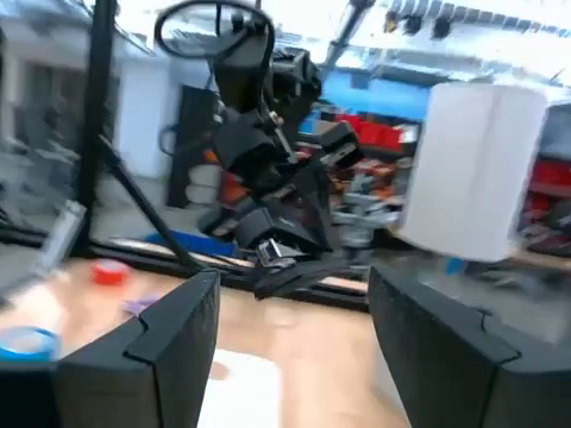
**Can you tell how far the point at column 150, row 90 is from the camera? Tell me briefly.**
Looks like 467.4 cm.

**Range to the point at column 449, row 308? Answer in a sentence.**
The depth is 7.9 cm.

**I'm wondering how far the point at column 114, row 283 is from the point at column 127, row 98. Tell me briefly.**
Around 464.1 cm, point to point.

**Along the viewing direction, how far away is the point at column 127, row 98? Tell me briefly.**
Around 467.4 cm.

